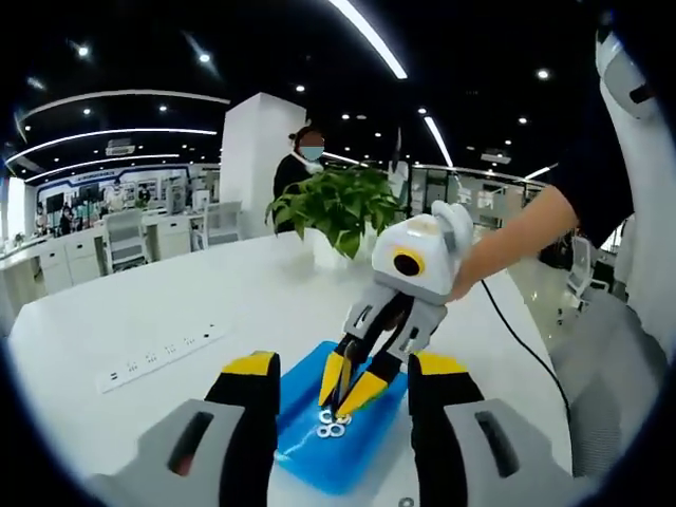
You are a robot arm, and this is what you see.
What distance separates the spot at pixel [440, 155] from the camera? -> About 4881 millimetres.
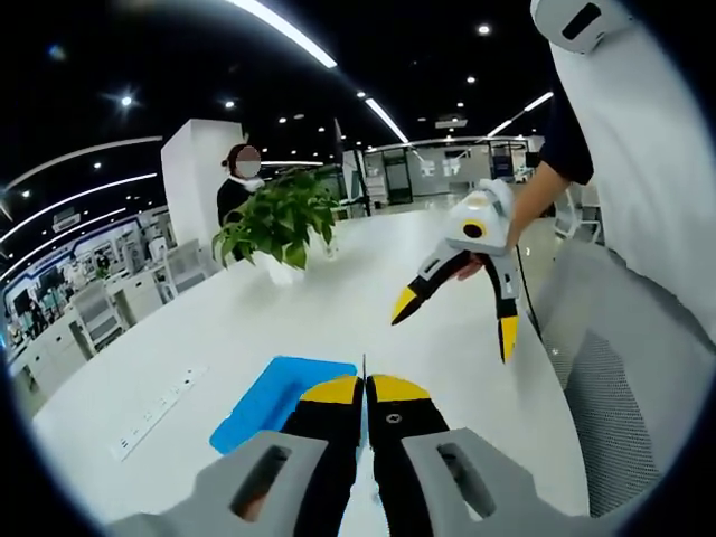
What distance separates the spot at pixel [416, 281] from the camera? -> About 295 millimetres.
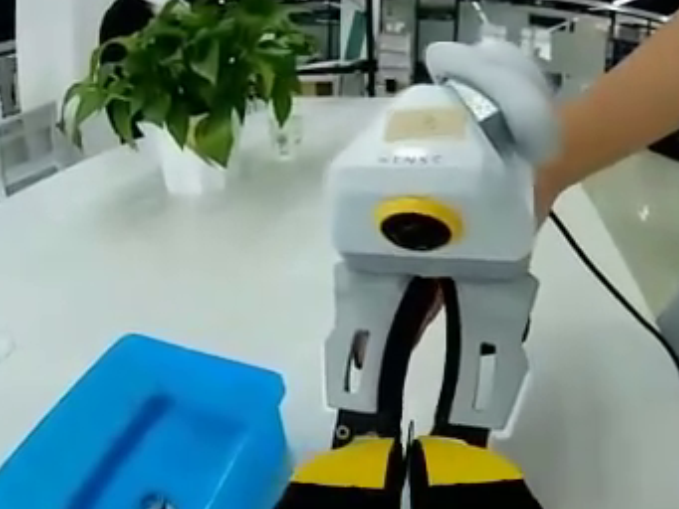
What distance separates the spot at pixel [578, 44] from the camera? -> About 4531 millimetres.
